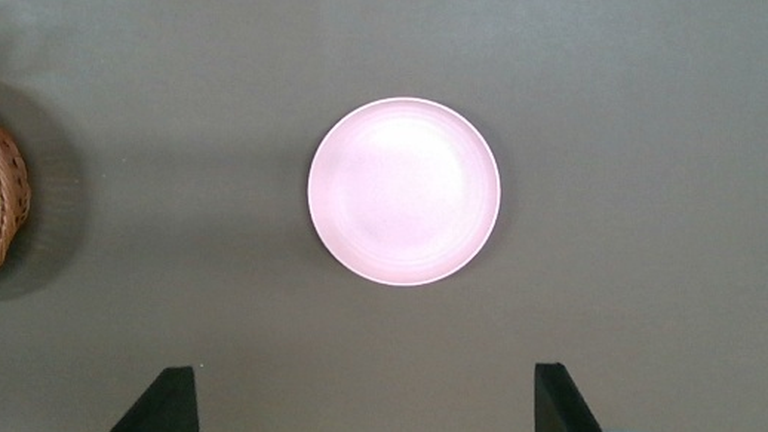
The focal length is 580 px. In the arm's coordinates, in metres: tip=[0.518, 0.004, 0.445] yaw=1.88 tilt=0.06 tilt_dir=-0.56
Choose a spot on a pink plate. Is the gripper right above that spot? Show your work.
Pink plate: pixel (405, 175)
Where the gripper would land: (408, 160)
Gap right in the image ≈ -0.003 m
Gap up in the image ≈ -0.017 m
Image right, in the arm's axes = (cos(yaw), sin(yaw)) = (cos(1.88), sin(1.88)) = (-0.304, 0.953)
Image up, in the arm's axes = (-sin(yaw), cos(yaw)) = (-0.953, -0.304)
Move = gap right * image right + gap up * image up = -0.003 * (-0.304, 0.953) + (-0.017) * (-0.953, -0.304) = (0.017, 0.002) m
New position = tip + move = (0.518, 0.004) + (0.017, 0.002) = (0.535, 0.006) m
Length of the move = sqrt(0.017^2 + 0.002^2) = 0.017 m
Lined up (within 0.02 m)? 0.017 < 0.02, so yes
